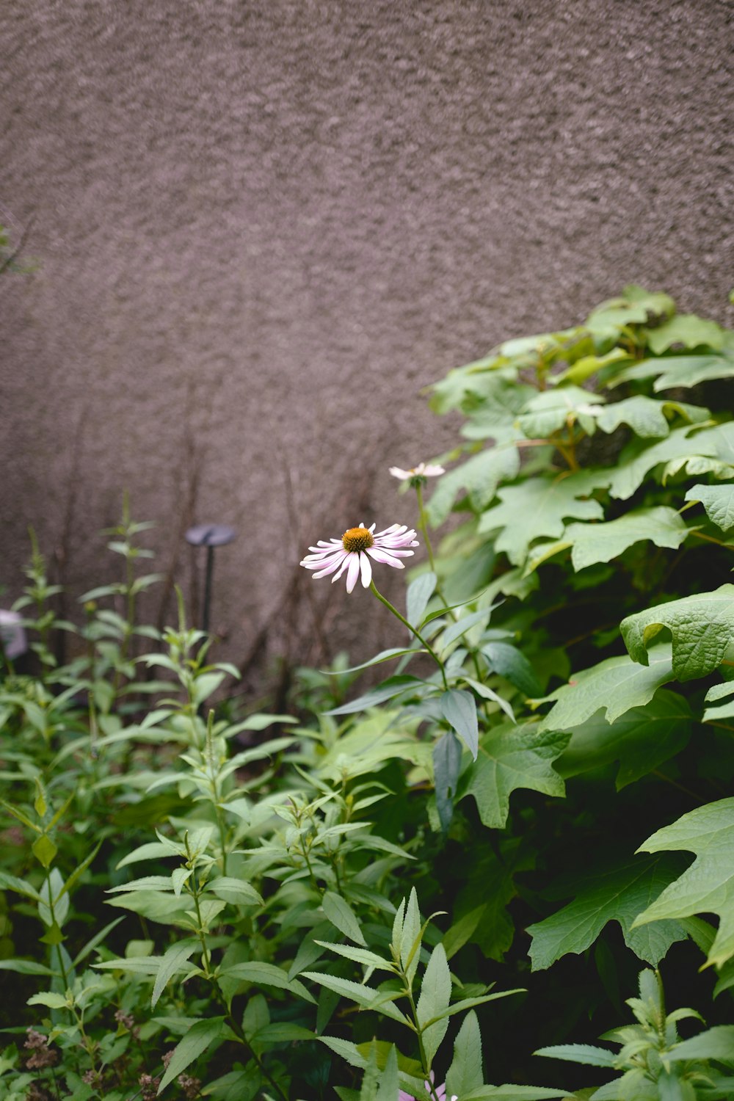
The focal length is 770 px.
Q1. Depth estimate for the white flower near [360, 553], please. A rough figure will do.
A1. ~549 millimetres

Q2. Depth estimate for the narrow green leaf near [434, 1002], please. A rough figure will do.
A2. ~468 millimetres

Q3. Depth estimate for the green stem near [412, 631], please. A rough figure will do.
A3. ~530 millimetres

